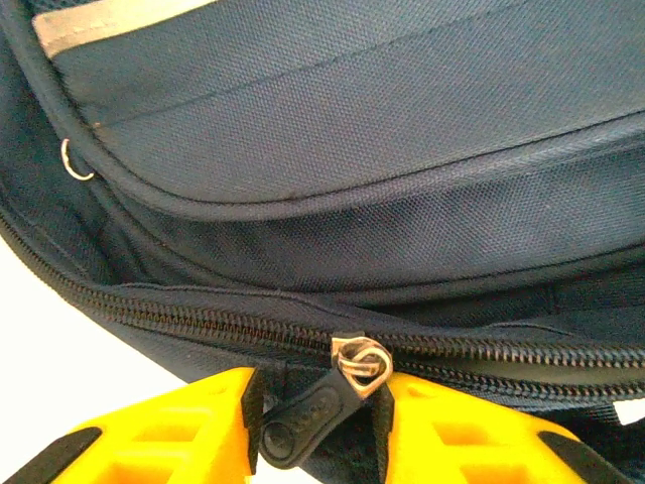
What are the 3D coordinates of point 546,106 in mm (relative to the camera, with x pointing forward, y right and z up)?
(84, 49, 30)

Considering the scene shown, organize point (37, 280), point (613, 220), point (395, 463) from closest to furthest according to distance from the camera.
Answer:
point (395, 463), point (613, 220), point (37, 280)

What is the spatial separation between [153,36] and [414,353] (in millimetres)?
97

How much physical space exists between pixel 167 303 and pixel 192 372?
0.023 metres

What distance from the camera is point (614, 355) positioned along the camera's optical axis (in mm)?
75

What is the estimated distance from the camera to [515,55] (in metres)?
0.086

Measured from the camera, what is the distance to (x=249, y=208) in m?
0.097

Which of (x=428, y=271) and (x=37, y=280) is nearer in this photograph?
(x=428, y=271)

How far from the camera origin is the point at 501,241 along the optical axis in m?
0.096

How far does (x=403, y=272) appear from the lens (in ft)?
0.337

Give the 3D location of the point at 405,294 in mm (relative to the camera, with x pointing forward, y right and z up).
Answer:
(104, 23, -13)

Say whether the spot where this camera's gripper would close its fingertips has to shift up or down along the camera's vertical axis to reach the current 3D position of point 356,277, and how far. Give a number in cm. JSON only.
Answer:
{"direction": "up", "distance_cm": 2.6}

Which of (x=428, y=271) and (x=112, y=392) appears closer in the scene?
(x=428, y=271)

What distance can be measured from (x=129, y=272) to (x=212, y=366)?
0.043 metres

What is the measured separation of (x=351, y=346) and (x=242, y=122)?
0.058m

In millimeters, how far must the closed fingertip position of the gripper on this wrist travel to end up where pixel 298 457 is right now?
15

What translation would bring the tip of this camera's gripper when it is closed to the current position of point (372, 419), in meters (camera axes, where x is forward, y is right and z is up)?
(0.002, 0.013, -0.008)

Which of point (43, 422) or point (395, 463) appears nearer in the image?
point (395, 463)

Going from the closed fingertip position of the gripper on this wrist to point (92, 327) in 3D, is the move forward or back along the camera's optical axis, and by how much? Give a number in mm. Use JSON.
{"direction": "forward", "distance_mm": 63}

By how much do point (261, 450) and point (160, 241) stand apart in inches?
2.52

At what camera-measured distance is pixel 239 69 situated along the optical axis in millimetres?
94

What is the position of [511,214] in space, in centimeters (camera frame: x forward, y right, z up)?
(9.5, 4.7, 0.8)

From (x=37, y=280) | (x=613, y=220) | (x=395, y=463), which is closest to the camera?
(x=395, y=463)

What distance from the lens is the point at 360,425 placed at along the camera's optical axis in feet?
0.316

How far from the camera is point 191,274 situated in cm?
11.5

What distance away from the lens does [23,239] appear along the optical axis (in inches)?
4.33

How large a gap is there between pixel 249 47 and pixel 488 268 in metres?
0.079
